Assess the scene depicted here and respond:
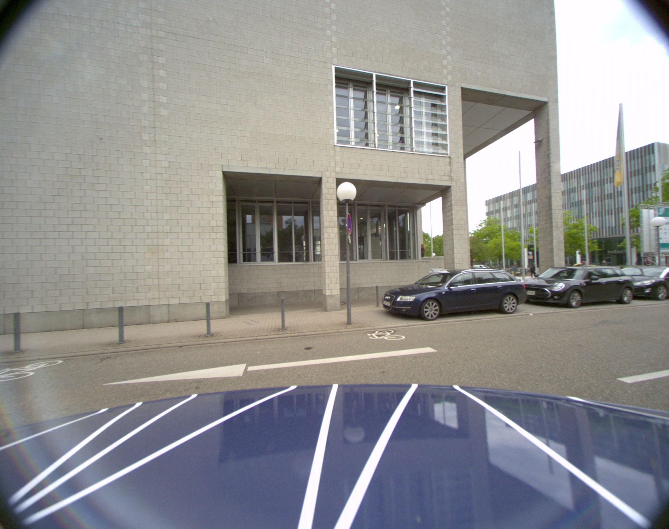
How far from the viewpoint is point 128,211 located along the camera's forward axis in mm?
6891

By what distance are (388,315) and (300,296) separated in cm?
428

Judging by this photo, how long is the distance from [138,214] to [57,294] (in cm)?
300

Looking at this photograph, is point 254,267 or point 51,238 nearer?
point 51,238

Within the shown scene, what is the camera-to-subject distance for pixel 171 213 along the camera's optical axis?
7156 millimetres

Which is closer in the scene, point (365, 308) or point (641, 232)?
point (365, 308)

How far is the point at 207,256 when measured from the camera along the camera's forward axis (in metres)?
7.62

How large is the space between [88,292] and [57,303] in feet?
2.47

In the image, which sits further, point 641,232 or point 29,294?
point 641,232

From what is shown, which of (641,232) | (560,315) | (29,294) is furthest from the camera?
(641,232)

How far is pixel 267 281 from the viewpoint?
10.3 m

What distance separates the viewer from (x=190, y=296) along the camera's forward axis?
7.27 metres

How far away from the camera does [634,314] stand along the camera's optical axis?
25.5ft

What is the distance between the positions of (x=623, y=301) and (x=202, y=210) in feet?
50.9

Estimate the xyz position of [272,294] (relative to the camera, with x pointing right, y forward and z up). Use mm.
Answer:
(-2784, 10350, -1187)

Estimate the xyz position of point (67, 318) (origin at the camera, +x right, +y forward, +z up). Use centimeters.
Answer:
(-743, 650, -141)

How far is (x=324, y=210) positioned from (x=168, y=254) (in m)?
5.08

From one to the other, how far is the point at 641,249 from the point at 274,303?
24873mm

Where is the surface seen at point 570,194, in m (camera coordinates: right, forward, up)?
(68.31, 68.38, 21.17)

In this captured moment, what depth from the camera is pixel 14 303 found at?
6257 mm

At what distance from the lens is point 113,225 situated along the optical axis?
680 cm

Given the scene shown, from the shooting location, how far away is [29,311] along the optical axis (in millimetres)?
6331

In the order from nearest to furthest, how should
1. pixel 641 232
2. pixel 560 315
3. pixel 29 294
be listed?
pixel 29 294 → pixel 560 315 → pixel 641 232
